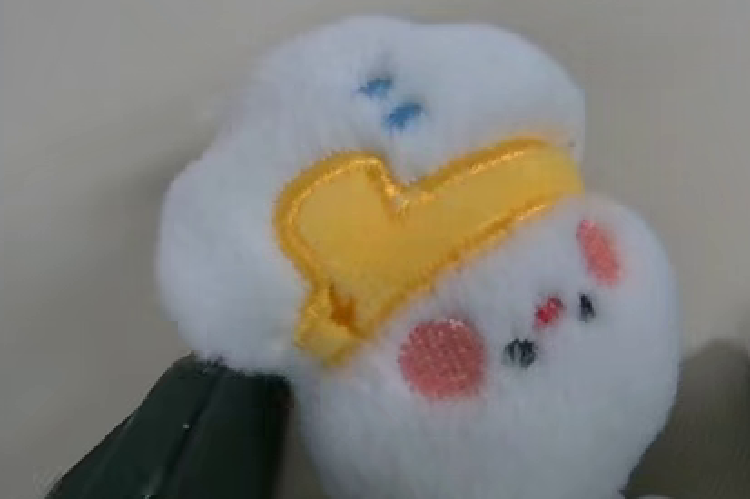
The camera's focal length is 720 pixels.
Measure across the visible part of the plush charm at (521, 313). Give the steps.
Actual span ≈ 4.9 cm
Endpoints: (327, 490), (632, 213)
Span in pixels = √((632 - 327)² + (490 - 213)²) = 412 px
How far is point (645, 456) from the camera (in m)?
0.098
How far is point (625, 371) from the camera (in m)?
0.081
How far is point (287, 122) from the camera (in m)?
0.083
